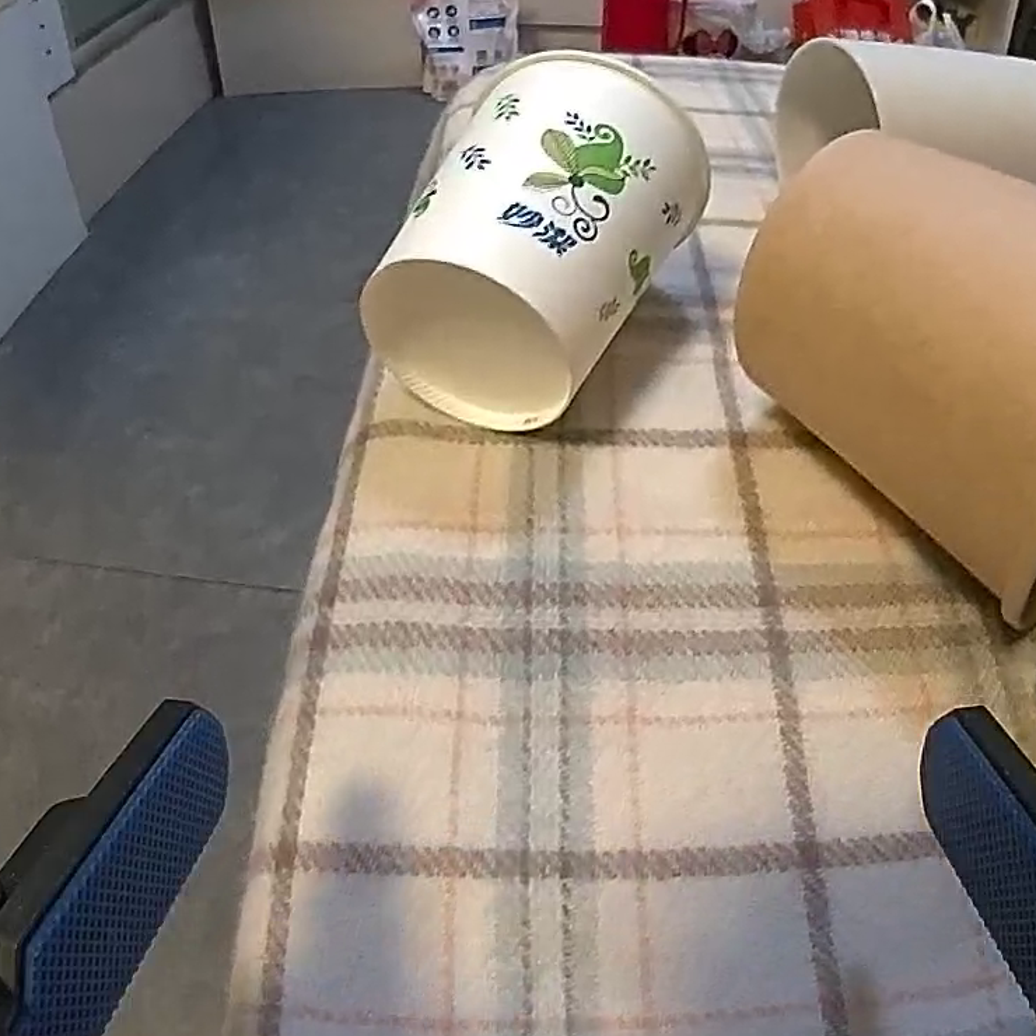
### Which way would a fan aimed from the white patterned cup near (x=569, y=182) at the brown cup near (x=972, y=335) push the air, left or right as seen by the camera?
right

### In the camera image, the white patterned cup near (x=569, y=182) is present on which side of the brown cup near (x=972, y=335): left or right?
left

